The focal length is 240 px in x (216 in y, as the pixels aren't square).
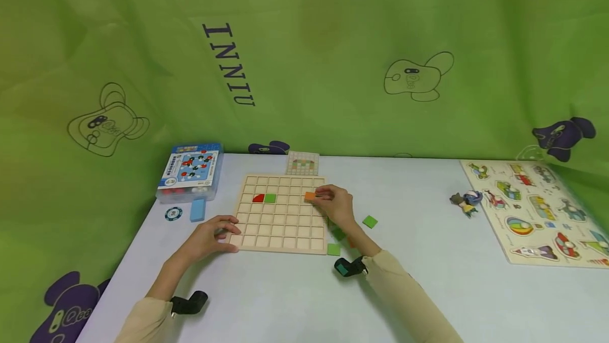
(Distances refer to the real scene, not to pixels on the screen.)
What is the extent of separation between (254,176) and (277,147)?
11.7 cm

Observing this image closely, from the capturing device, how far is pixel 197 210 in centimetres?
56.1

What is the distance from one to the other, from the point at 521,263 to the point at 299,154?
0.554m

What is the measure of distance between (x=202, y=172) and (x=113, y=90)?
252 mm

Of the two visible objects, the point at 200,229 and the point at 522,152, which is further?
the point at 522,152

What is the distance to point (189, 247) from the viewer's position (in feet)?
1.411

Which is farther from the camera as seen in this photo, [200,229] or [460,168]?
[460,168]

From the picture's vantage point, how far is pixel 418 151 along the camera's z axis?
0.643 meters

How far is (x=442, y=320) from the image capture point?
0.326m

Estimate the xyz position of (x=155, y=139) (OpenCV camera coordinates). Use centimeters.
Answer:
(-37.8, -8.9, 59.8)

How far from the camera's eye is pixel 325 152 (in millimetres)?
674

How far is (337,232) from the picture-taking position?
52.1 centimetres

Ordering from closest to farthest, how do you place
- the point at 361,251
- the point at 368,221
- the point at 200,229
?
the point at 361,251
the point at 200,229
the point at 368,221

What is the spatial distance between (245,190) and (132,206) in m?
0.244

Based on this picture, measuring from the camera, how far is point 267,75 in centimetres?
46.9

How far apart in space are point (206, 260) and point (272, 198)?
20.3 centimetres

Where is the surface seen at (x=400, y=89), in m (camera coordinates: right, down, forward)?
(0.195, -0.186, 0.483)

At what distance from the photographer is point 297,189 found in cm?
60.1

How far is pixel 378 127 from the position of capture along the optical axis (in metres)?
0.579

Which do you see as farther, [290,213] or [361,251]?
[290,213]

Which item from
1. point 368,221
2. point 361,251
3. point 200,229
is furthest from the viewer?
point 368,221

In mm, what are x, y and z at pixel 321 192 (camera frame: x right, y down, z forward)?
(40, 56, 558)

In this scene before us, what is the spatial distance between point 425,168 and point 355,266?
37.6cm
